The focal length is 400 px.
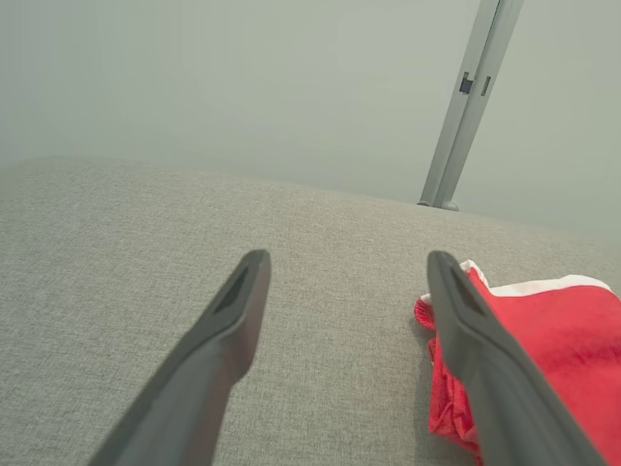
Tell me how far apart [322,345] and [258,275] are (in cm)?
17.3

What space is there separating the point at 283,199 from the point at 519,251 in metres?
0.26

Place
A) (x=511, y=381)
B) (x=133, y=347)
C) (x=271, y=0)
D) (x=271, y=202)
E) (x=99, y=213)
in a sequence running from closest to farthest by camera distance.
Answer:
(x=511, y=381) → (x=133, y=347) → (x=99, y=213) → (x=271, y=202) → (x=271, y=0)

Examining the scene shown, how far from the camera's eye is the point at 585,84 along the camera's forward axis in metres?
0.69

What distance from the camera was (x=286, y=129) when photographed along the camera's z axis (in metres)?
0.76

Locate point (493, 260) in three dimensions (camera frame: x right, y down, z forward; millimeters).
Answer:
(180, 27, 373)

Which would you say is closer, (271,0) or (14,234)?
(14,234)

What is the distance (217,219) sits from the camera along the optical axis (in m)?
0.37

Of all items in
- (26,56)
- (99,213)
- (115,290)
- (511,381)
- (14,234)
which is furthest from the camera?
(26,56)

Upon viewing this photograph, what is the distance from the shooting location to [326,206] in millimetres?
436

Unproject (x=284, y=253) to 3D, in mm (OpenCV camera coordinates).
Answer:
(-21, 17, 336)

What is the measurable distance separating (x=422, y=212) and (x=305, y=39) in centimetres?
40.5

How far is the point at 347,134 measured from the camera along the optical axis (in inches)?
29.84

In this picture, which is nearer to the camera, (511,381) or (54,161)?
(511,381)

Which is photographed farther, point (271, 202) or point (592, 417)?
point (271, 202)

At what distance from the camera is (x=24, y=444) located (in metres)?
0.19

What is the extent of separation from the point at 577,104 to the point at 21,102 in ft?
3.44

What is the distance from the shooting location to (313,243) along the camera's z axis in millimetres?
356

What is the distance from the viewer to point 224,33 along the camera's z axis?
26.79 inches

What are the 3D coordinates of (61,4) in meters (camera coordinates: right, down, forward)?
(-0.412, -0.380, 0.666)

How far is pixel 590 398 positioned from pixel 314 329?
0.545 feet

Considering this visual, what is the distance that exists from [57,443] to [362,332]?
18.0cm

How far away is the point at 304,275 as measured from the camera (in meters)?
0.31
